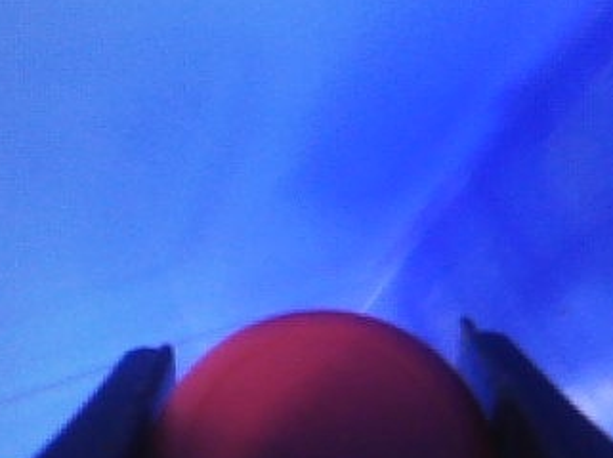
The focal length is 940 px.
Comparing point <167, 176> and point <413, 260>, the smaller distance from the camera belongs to point <167, 176>.
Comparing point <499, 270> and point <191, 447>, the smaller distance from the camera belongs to point <191, 447>.
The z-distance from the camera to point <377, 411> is 0.098m.
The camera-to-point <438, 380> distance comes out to 0.101m.
